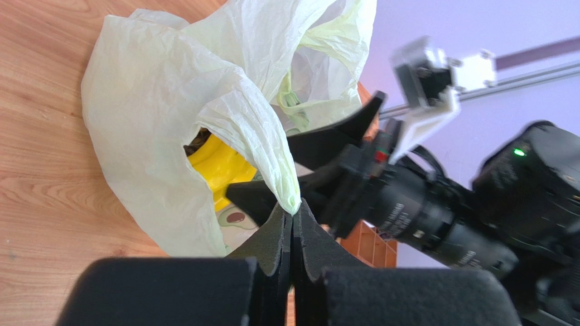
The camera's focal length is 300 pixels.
Operator: Compute the depth of the spot at pixel (501, 108) in camera coordinates. Measure in centimetres. Just the number.
Robot: 88.3
Operator: Which is closer: the spot at pixel (548, 115), the spot at pixel (384, 185)?
Robot: spot at pixel (384, 185)
Operator: For the spot at pixel (292, 199) and the spot at pixel (530, 210), which is farther from the camera?
Robot: spot at pixel (530, 210)
Operator: Now find how far the spot at pixel (384, 185) is from the spot at pixel (423, 117). Measure in centimetres. Just the number.
Robot: 4.9
Operator: Depth estimate for the spot at pixel (403, 61), please. Measure in centimetres. Just the number.
Robot: 17.4
Operator: The spot at pixel (423, 117) — depth? Measure in centimetres. Just the number.
Robot: 18.3
